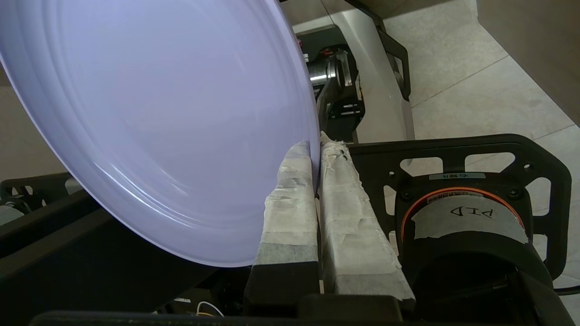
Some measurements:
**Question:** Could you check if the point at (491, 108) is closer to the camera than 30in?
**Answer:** nope

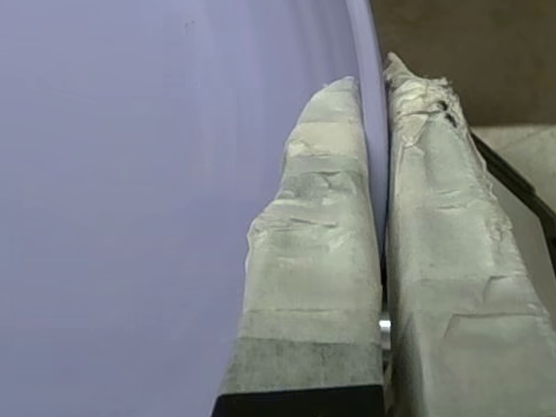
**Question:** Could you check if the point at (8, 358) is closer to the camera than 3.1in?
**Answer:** nope

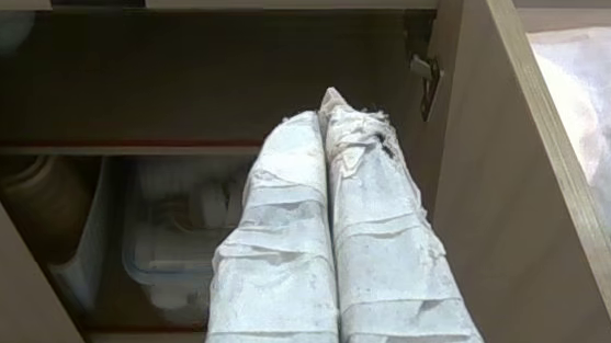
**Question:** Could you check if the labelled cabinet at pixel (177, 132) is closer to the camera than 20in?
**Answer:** nope

